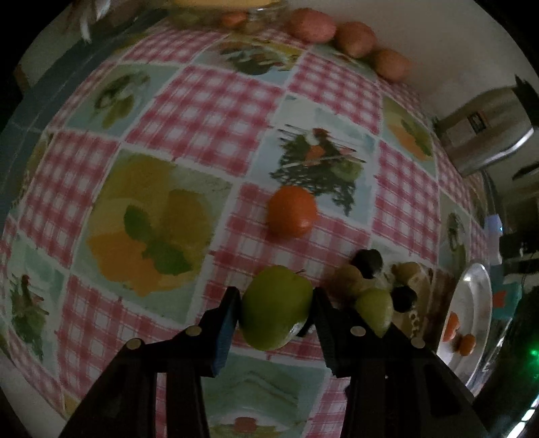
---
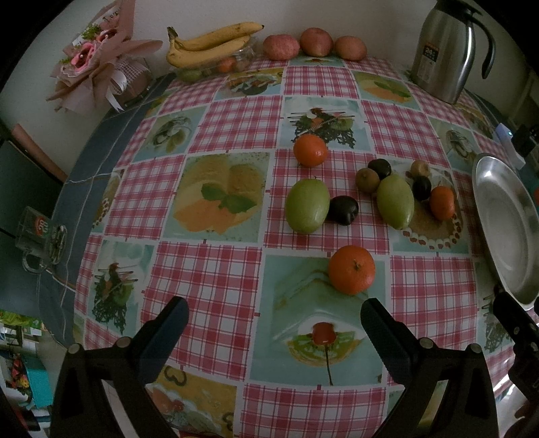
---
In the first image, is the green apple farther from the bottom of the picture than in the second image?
No.

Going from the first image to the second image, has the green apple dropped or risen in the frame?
Risen.

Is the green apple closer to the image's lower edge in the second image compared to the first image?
No.

